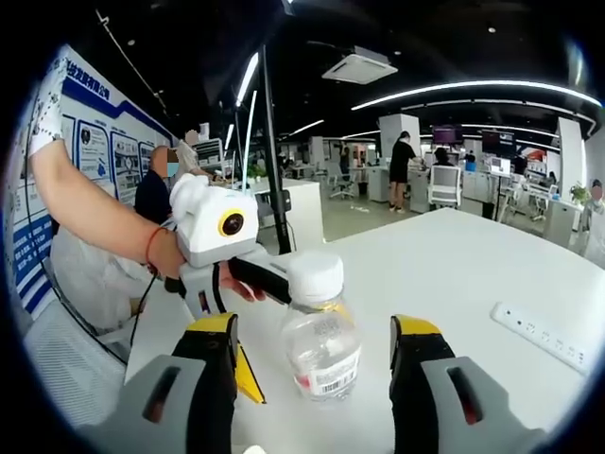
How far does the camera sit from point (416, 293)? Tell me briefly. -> That's 31.5 cm.
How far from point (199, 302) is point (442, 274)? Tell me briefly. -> It comes to 42.8 cm.
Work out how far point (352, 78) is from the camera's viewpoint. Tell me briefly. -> Depth: 265.4 cm.
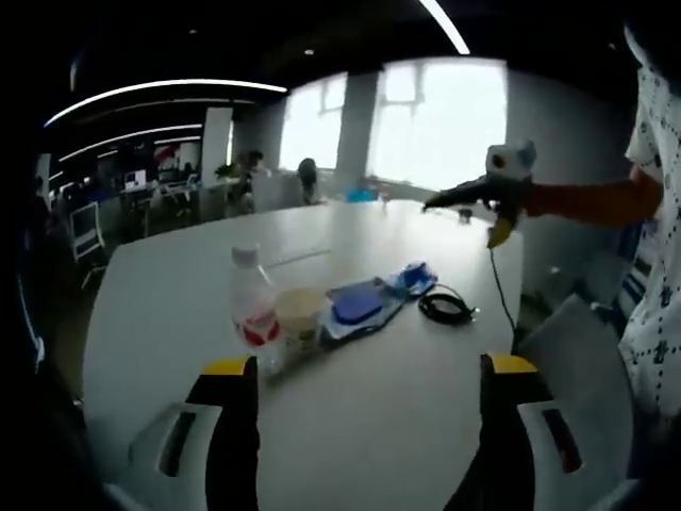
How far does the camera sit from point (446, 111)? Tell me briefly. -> That's 208.3 cm.
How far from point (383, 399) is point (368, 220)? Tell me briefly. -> It comes to 95.3 cm.
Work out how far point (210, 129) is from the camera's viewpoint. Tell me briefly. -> Depth: 372.5 cm.
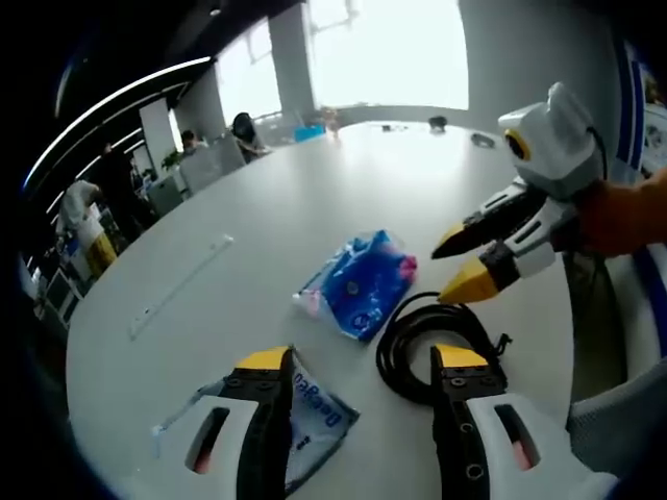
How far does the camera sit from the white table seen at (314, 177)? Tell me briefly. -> That's 59.2 cm.
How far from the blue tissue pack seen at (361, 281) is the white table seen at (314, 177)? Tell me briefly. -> It comes to 44.0 cm.
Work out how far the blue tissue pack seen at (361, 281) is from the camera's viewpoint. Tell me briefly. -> Depth: 25.4 cm.
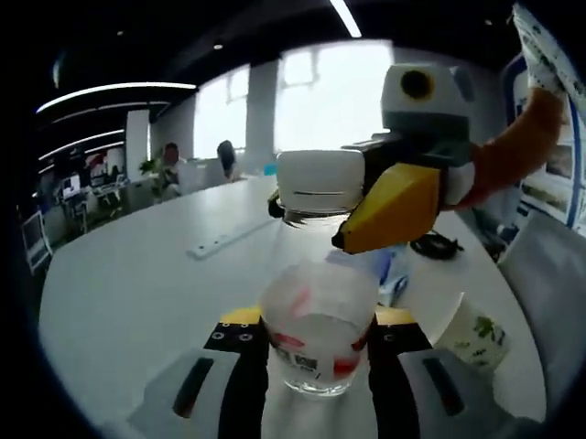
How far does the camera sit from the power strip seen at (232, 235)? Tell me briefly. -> That's 41.0 cm.
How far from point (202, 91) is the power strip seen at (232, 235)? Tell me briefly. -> It comes to 448.6 cm.
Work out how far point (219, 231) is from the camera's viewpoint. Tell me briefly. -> Depth: 42.3 cm.
